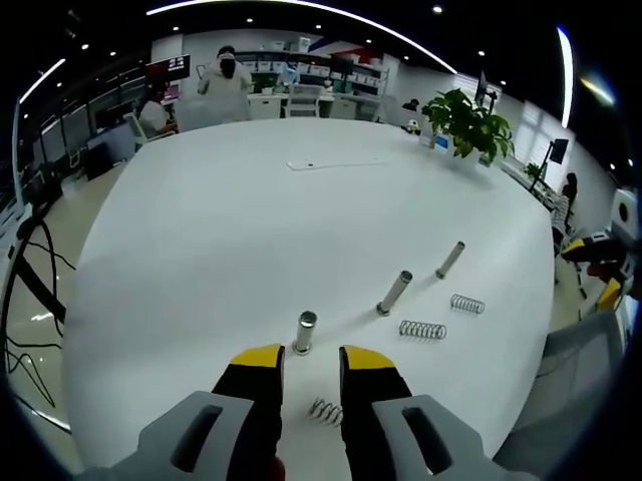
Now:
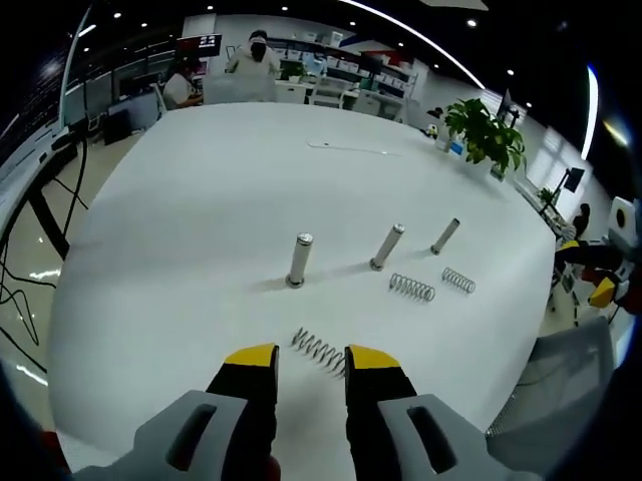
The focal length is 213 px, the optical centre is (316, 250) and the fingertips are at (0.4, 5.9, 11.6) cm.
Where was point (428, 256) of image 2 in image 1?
[434, 282]
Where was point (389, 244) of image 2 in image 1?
[397, 291]
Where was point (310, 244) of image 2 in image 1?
[313, 326]
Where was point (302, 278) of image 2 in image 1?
[309, 344]
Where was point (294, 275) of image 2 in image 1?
[300, 343]
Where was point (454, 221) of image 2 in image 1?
[459, 245]
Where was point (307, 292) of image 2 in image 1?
[316, 356]
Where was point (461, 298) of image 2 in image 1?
[471, 321]
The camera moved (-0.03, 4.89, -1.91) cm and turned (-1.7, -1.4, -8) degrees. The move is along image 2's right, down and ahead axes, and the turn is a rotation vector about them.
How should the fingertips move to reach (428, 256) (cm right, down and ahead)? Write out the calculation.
Same point in image 1: (434, 282)
Lens distortion: too large to triangulate
Depth ≈ 26.0 cm
Right of the camera ≈ 15.3 cm
Down from the camera ≈ 0.7 cm
From the fingertips = (right, down, depth) − fingertips = (15.3, 0.7, 26.0) − (0.4, 5.9, 11.6) = (14.9, -5.2, 14.4) cm
Between the fingers? no
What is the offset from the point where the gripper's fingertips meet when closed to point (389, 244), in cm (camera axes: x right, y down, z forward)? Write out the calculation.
Same point in image 1: (397, 291)
Lens distortion: too large to triangulate
Depth ≈ 19.6 cm
Right of the camera ≈ 7.1 cm
Down from the camera ≈ -0.6 cm
From the fingertips = (right, down, depth) − fingertips = (7.1, -0.6, 19.6) − (0.4, 5.9, 11.6) = (6.7, -6.5, 8.0) cm
Between the fingers? no
